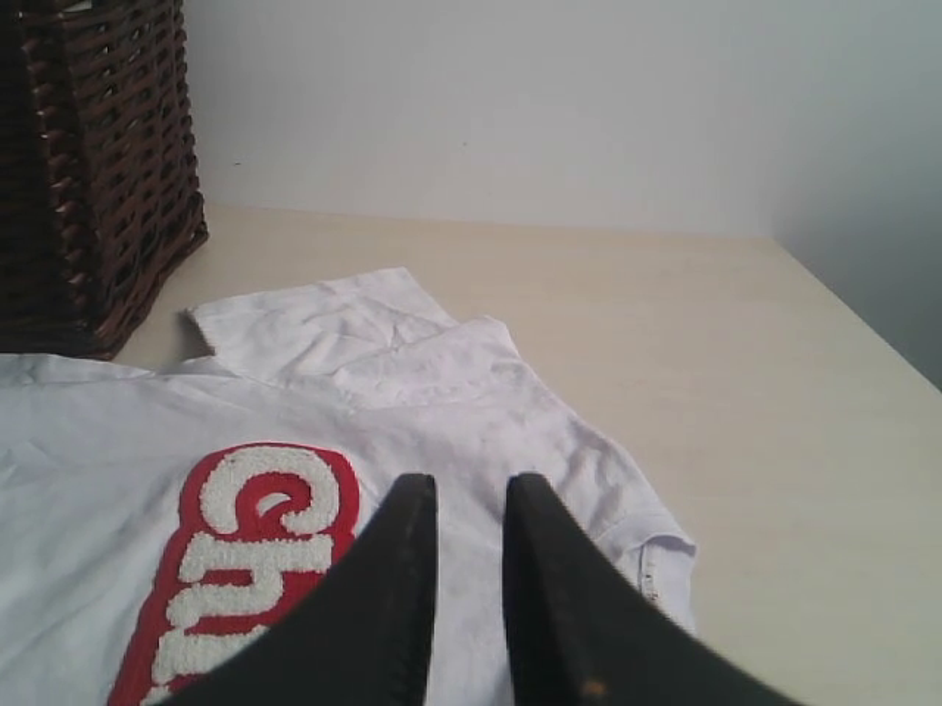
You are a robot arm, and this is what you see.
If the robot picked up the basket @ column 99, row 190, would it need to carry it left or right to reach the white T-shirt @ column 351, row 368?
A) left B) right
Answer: B
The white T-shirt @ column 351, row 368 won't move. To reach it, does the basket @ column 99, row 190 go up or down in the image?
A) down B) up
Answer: A
